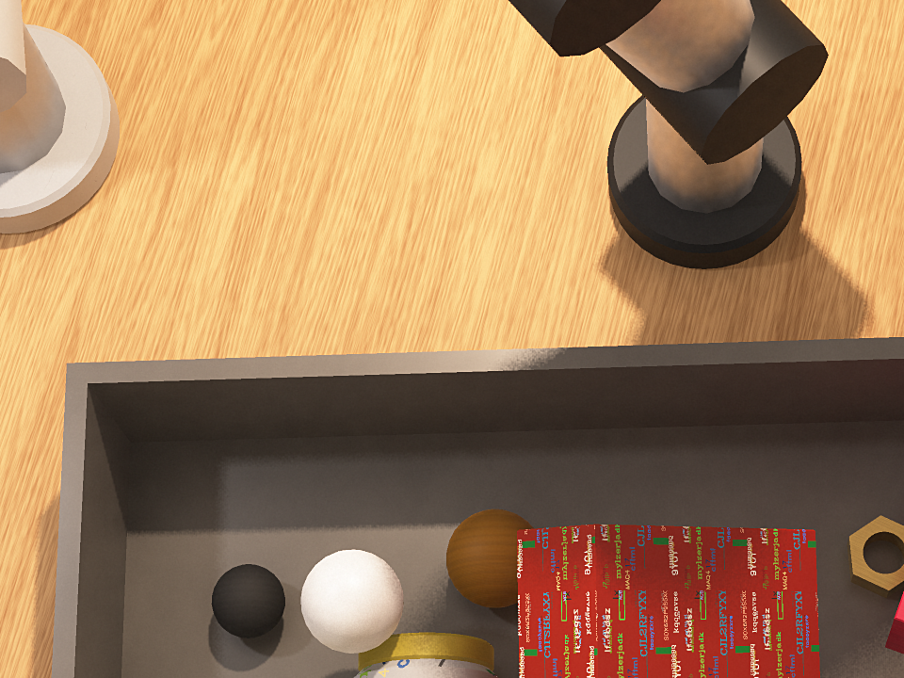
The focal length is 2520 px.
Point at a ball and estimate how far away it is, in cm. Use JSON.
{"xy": [248, 601], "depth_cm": 144.6}
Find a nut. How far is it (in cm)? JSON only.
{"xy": [858, 562], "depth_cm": 144.5}
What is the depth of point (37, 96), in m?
1.508
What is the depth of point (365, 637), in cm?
137.0
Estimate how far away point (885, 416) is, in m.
1.483
